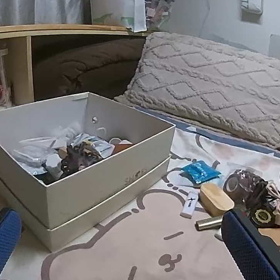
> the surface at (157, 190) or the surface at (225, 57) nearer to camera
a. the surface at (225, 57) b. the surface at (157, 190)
b. the surface at (157, 190)
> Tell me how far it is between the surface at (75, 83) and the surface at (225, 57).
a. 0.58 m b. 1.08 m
a. 0.58 m
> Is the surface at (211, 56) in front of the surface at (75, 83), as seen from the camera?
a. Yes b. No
b. No
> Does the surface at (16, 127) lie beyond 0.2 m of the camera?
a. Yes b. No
a. Yes
